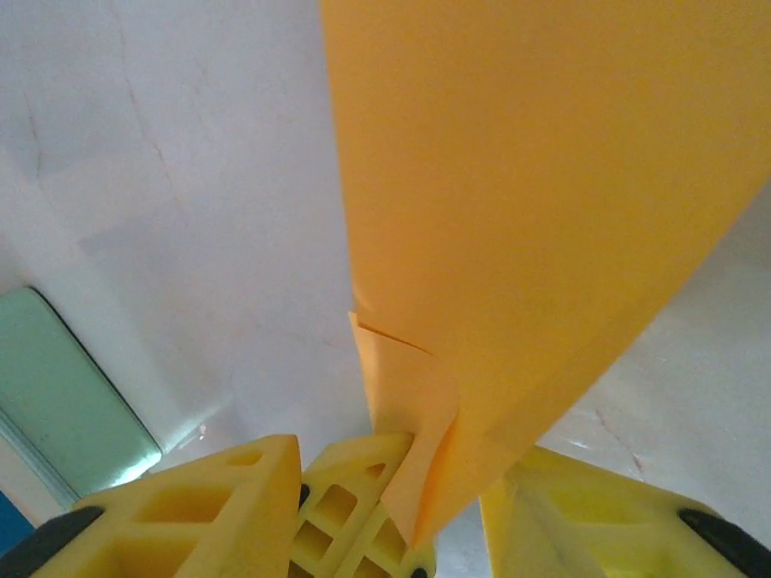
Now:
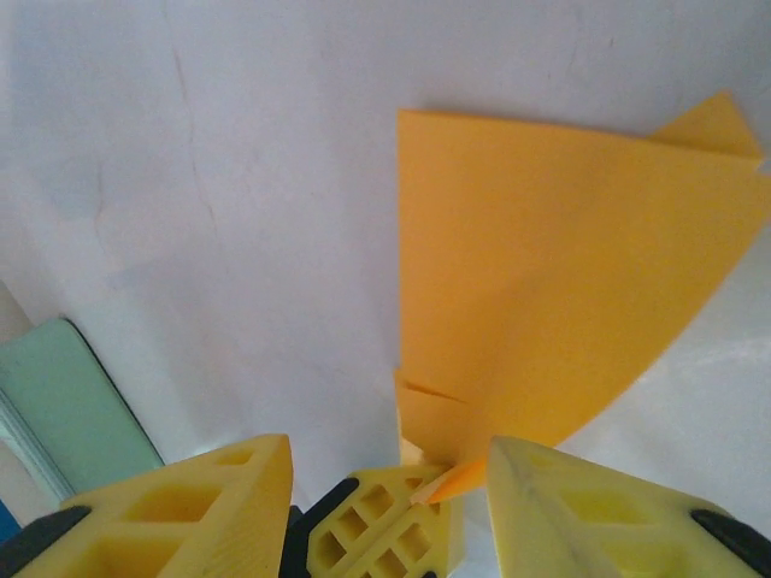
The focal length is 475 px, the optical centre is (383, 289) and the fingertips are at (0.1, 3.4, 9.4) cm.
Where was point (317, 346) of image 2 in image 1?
[297, 313]
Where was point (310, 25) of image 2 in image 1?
out of view
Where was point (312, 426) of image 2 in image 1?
[298, 403]
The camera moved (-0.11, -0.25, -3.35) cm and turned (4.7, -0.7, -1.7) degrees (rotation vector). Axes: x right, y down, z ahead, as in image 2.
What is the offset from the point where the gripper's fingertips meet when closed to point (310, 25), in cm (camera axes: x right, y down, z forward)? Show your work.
In image 1: out of view, so can't triangulate
Estimated depth: about 14.3 cm
Right of the camera = (x - centre x) * depth / focal length = (310 - 383) * 14.3 / 475 = -2.2 cm
Down from the camera = (y - centre y) * depth / focal length = (25 - 289) * 14.3 / 475 = -7.9 cm
From the fingertips = (right, down, depth) - fingertips = (-2.2, -7.9, 14.3) - (0.1, 3.4, 9.4) = (-2.3, -11.3, 4.9) cm
Between the fingers? no
